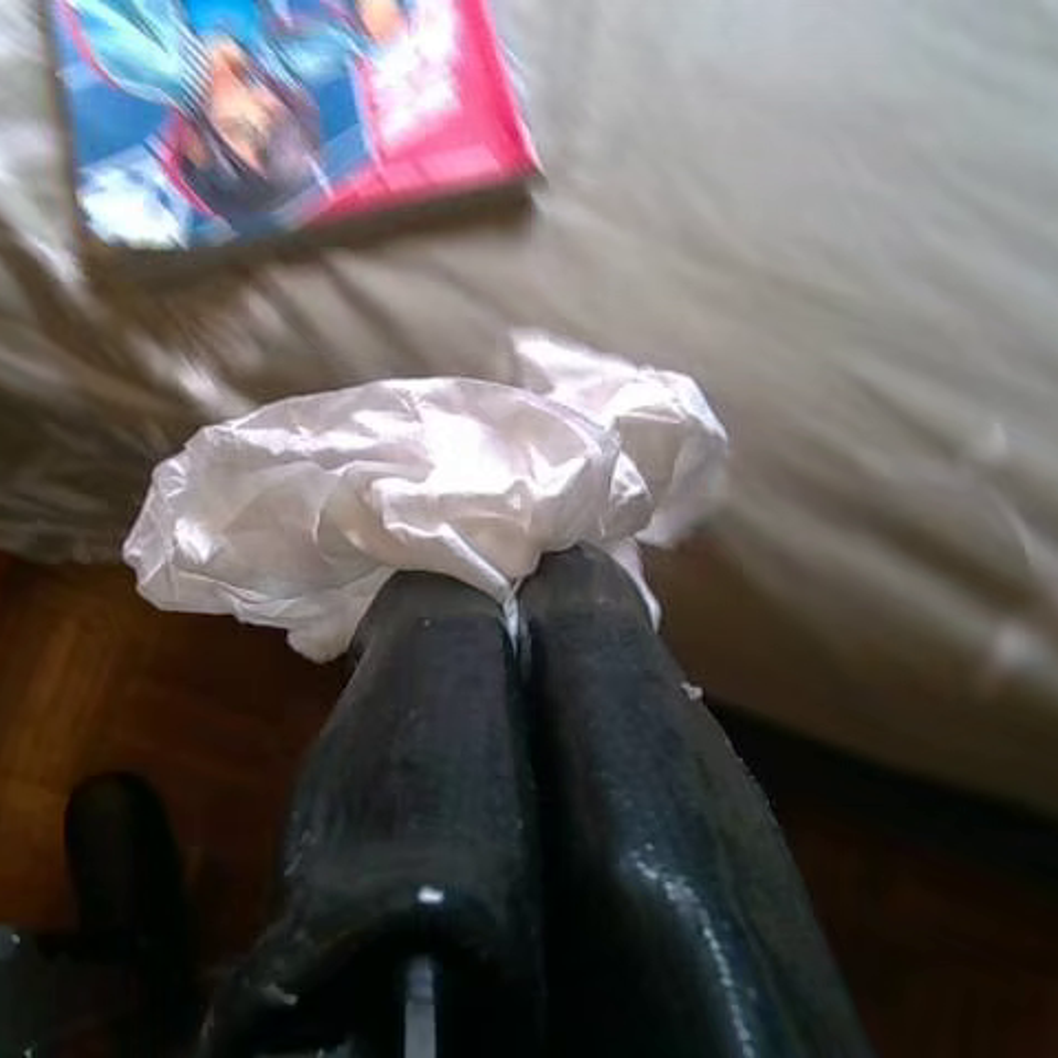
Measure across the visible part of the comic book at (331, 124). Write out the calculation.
Physical size ≈ 16.0 cm
Opposite edges: (71, 124), (523, 124)
Size in the image = 523 − 71 = 452 px
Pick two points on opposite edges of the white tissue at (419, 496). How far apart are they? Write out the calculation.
Physical size ≈ 8.4 cm
Opposite edges: (127, 561), (724, 430)
Size in the image = √((724 − 127)² + (561 − 430)²) = 611 px
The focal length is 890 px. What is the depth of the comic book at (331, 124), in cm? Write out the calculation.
Distance from the camera = focal length × physical size / size in the image = 890 × 16.0 / 452 = 31.5 cm
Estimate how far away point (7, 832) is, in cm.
70.9
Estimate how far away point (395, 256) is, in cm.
31.3
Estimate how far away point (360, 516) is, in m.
0.092
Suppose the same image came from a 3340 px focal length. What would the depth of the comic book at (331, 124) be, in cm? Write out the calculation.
Distance from the camera = focal length × physical size / size in the image = 3340 × 16.0 / 452 = 118.2 cm
